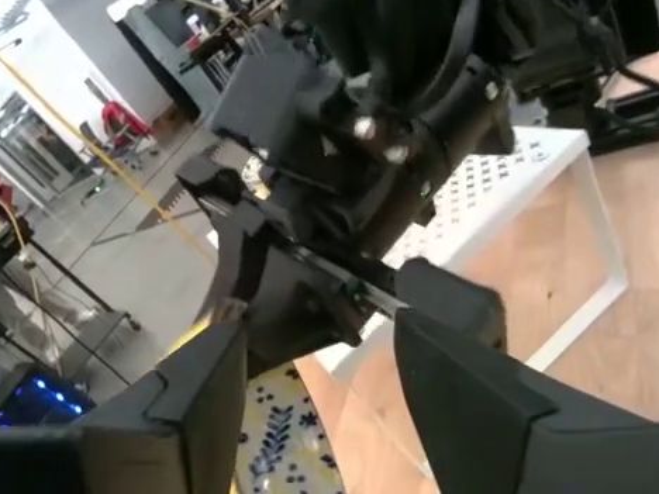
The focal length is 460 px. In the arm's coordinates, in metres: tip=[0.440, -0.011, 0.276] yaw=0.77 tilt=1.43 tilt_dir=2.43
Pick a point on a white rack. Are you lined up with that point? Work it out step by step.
White rack: pixel (531, 192)
Where the gripper would land if it went straight down: below the image
Error right in the image ≈ 0.110 m
Error up in the image ≈ 0.188 m
Image right, in the arm's axes = (cos(yaw), sin(yaw)) = (cos(0.77), sin(0.77)) = (0.718, 0.696)
Image up, in the arm's axes = (-sin(yaw), cos(yaw)) = (-0.696, 0.718)
Move = error right × image right + error up × image up = 0.110 × (0.718, 0.696) + 0.188 × (-0.696, 0.718) = (-0.052, 0.212) m
Target = tip + move = (0.440, -0.011) + (-0.052, 0.212) = (0.388, 0.201) m
Distance to move = √((-0.052)² + 0.212²) = 0.218 m
Lined up (within 0.02 m)? 0.218 ≥ 0.02, so no
